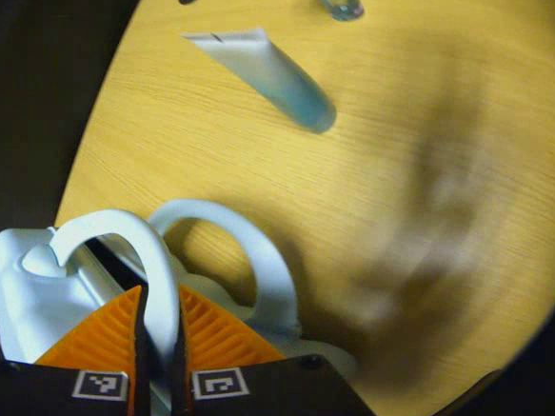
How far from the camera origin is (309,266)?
0.671ft

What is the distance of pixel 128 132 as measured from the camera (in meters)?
0.302

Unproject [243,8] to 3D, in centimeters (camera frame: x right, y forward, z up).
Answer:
(-1.6, 24.5, 22.6)

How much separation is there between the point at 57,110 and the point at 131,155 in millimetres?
144

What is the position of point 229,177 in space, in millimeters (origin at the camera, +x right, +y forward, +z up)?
(-38, 239, 28)

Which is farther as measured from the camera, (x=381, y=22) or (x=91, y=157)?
(x=91, y=157)

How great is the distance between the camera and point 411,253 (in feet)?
0.581

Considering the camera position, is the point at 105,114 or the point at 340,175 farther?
the point at 105,114

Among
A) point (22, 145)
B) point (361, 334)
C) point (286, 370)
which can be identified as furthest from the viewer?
point (22, 145)

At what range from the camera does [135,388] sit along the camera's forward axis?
0.066m

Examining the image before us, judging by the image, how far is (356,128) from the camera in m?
0.199

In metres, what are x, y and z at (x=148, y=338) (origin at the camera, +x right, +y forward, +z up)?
(-0.043, 0.099, -0.059)

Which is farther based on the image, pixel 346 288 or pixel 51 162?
pixel 51 162

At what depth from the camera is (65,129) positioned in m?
0.316

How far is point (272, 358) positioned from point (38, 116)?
394mm

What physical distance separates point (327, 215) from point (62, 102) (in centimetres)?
35.8

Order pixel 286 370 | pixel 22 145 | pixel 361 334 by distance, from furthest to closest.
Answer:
pixel 22 145 > pixel 361 334 > pixel 286 370

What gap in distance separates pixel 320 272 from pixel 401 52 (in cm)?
18.2

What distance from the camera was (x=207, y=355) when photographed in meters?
0.091

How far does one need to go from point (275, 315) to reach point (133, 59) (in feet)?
1.210

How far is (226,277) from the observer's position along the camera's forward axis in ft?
0.747

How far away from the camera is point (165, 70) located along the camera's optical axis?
0.284 m

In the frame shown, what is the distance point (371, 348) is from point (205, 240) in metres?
0.163
